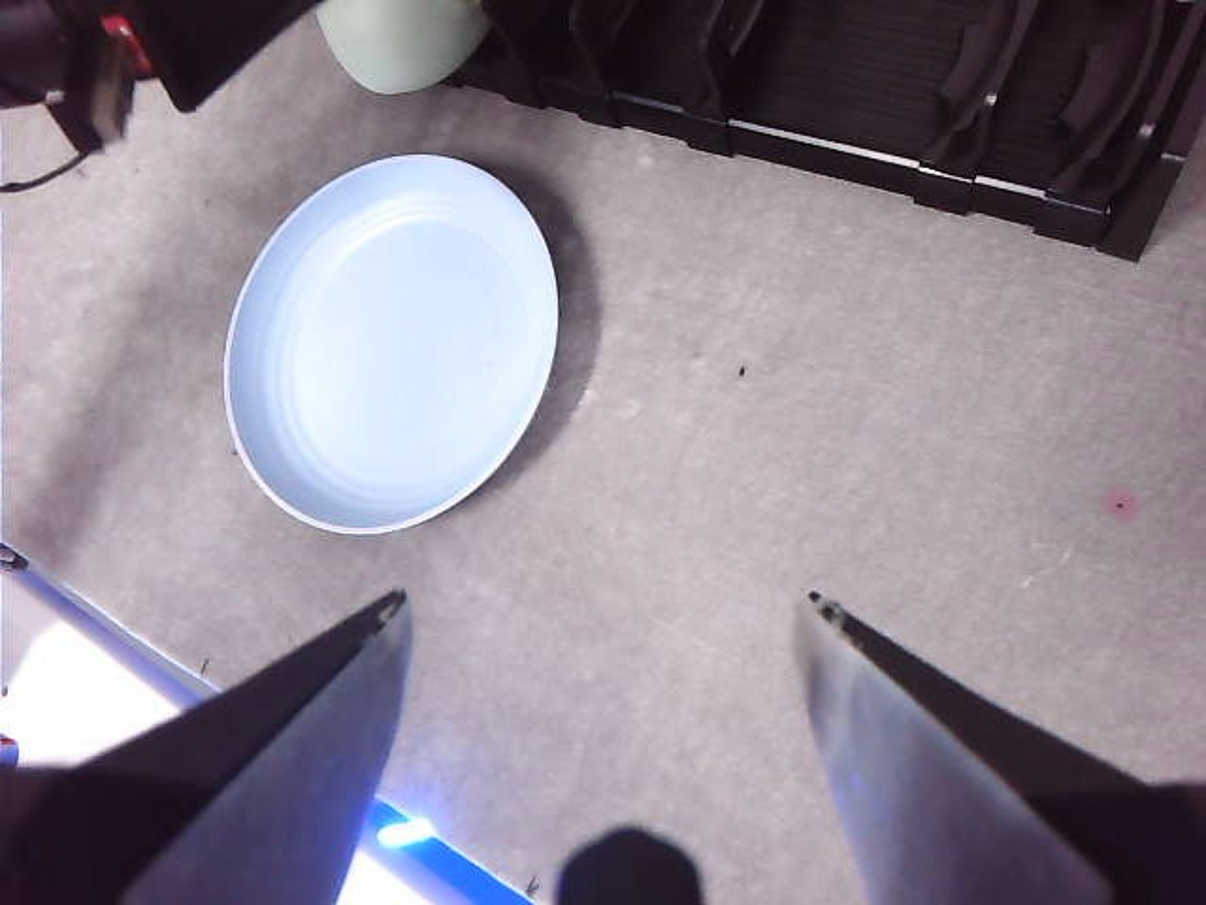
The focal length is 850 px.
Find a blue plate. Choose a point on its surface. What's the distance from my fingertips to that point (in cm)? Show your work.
Where the fingertips would meet: at (617, 613), depth ≈ 13.4 cm
Blue plate: at (392, 340), depth ≈ 46.2 cm
Forward = object depth - fingertip depth = 46.2 - 13.4 = 32.8 cm
Right of the fingertips ≈ -12.2 cm
Down from the fingertips ≈ -8.5 cm
Straight-line distance = √(forward² + right² + down²) = √(32.8² + (-12.2)² + (-8.5)²) = 36.0 cm
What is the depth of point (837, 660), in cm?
11.4
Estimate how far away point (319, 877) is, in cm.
9.7
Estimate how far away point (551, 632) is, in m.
0.402
